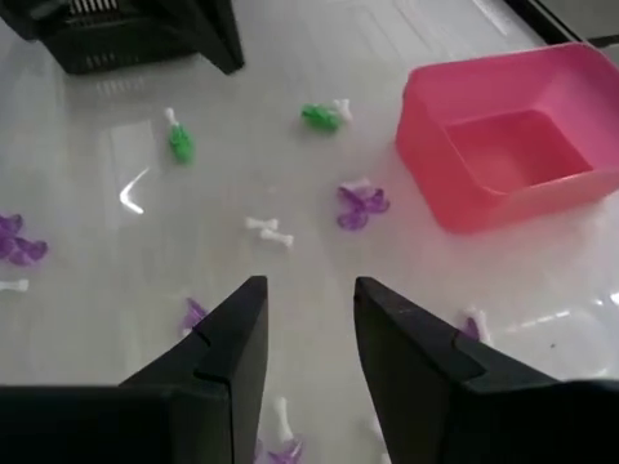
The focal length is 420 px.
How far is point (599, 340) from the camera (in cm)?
29.0
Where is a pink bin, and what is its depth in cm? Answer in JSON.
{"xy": [531, 129], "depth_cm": 39.1}
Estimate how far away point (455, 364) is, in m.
0.064
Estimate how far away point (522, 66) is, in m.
0.357
